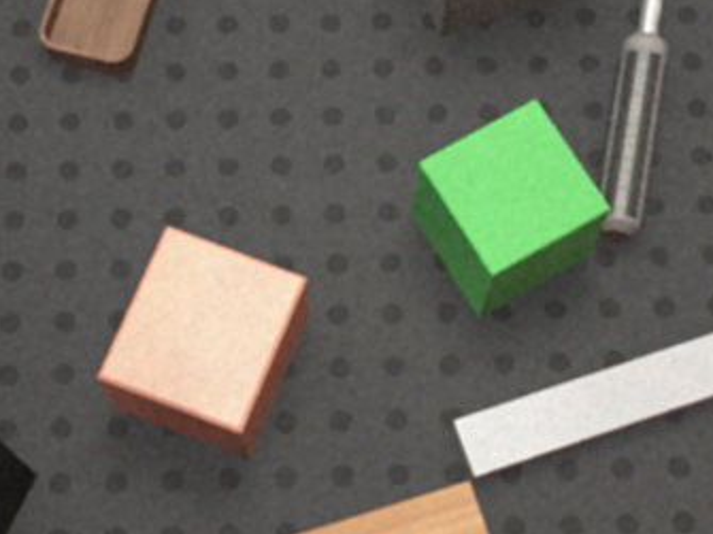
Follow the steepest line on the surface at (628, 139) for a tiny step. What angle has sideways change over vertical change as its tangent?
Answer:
80 degrees.
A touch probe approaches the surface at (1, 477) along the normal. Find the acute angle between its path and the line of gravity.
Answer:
90 degrees.
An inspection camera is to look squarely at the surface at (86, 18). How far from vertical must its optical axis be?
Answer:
0 degrees.
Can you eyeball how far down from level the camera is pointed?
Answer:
70 degrees.
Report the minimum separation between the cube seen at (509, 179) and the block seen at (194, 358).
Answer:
2 inches.
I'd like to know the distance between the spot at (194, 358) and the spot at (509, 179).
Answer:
5 inches.
